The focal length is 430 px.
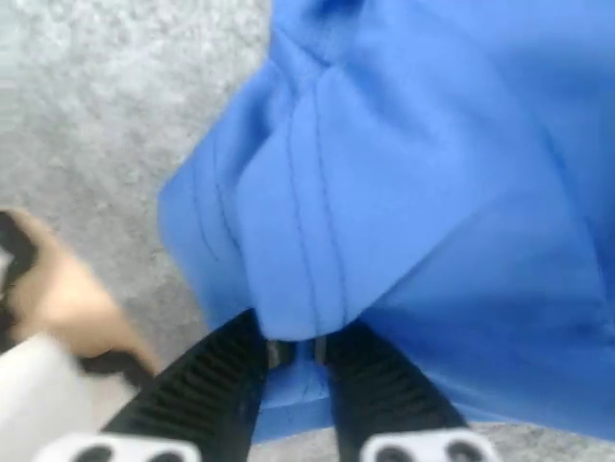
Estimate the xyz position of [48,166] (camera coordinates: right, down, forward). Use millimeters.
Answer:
(-67, -16, 109)

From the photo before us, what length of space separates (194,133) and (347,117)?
3.8cm

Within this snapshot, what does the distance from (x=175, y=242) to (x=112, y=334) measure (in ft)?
0.151

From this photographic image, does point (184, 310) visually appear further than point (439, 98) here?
Yes

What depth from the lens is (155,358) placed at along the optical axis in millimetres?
135

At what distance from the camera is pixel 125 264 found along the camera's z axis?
121 millimetres

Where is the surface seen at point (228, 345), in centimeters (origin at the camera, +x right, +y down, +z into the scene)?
(-2.1, 2.7, 10.4)

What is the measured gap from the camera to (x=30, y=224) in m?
0.118

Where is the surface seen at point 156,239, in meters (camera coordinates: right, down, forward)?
(-0.043, 0.002, 0.117)

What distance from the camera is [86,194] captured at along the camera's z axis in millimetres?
112

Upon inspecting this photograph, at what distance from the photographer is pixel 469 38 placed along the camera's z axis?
8.7cm

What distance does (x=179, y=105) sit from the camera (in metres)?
0.100

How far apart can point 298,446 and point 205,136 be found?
4.29 inches

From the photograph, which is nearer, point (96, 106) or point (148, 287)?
point (96, 106)

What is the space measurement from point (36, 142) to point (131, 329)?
0.059 meters

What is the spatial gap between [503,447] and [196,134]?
0.450 ft

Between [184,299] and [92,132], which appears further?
[184,299]

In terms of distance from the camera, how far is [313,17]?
3.51 inches

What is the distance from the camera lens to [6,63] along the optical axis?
3.84 inches

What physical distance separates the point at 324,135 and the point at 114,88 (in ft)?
0.164

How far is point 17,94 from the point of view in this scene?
0.101 m
